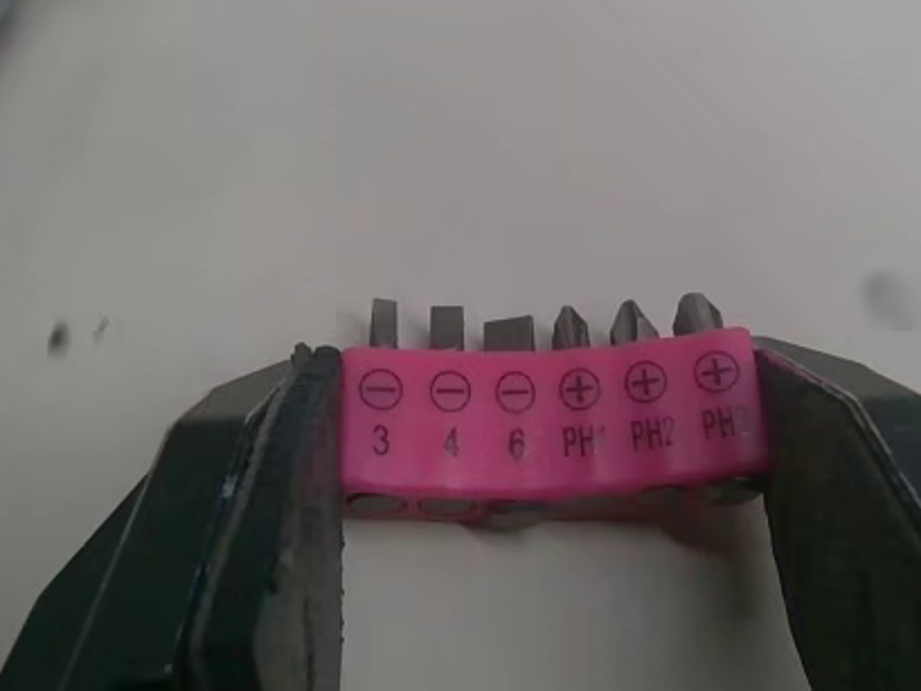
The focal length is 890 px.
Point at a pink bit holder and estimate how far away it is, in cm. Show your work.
Pixel: (548, 433)
Edge pixels: (548, 351), (556, 502)
Size in the image = √((556 − 548)² + (502 − 351)²) = 151 px
Real size ≈ 1.6 cm
Depth = focal length × real size / size in the image = 890 × 1.6 / 151 = 9.4 cm
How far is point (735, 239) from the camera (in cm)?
11.5
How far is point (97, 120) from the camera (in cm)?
12.6
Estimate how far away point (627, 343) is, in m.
0.102
